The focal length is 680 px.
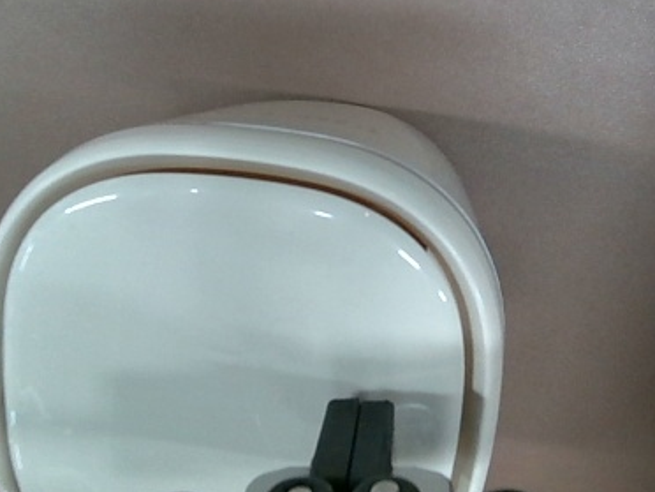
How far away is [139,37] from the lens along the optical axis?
0.950 feet

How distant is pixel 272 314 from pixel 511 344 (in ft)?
0.558

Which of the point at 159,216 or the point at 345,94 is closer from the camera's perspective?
the point at 159,216

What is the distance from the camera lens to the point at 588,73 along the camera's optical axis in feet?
0.865

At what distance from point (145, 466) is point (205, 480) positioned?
0.052ft

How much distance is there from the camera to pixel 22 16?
0.968 ft

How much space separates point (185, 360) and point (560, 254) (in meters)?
0.179

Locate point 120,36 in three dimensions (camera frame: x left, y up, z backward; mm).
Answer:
(87, 89, -290)

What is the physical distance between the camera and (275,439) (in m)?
0.175

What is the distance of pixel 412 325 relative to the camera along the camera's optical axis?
0.161 m

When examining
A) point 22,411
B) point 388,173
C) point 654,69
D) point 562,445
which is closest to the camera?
point 388,173

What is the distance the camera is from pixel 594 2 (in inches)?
10.04

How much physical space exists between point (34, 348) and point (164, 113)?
5.68 inches

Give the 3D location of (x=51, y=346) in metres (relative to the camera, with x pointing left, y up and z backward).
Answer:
(0.067, -0.024, -0.178)

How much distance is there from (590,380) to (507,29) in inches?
6.36

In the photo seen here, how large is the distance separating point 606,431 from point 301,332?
0.207m

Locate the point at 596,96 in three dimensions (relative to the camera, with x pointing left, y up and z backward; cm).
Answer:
(-11.1, 6.2, -26.6)

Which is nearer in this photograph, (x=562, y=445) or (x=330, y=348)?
(x=330, y=348)

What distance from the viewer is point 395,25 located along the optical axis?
271mm

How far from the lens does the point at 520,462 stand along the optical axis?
1.053 ft

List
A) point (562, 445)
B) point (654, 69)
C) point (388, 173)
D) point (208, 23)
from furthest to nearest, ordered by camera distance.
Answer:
point (562, 445) > point (208, 23) > point (654, 69) > point (388, 173)

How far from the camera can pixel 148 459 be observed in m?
0.182

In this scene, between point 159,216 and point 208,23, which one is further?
point 208,23
